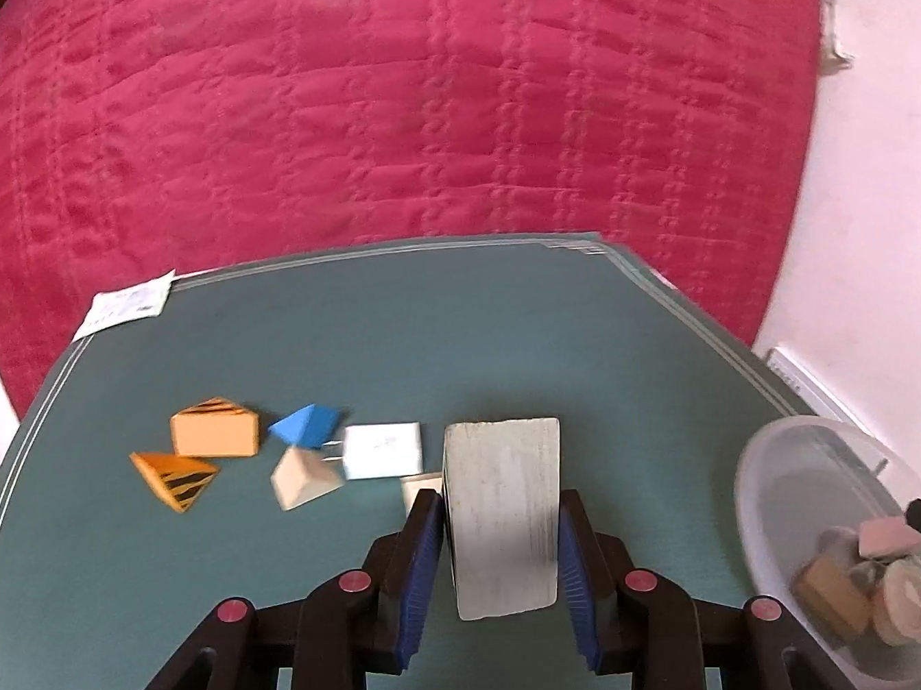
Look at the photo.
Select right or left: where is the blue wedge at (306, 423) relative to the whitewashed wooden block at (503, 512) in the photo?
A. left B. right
A

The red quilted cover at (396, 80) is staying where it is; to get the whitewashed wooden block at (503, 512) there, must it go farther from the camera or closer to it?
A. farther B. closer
A

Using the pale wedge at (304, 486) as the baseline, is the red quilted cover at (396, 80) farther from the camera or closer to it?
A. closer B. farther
B

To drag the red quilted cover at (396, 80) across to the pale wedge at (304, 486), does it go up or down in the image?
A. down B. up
A

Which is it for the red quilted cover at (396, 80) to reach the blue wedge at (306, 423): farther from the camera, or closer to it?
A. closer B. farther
A

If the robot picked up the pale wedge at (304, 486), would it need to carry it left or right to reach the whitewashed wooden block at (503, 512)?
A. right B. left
A

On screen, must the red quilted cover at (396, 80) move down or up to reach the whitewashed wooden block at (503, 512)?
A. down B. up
A

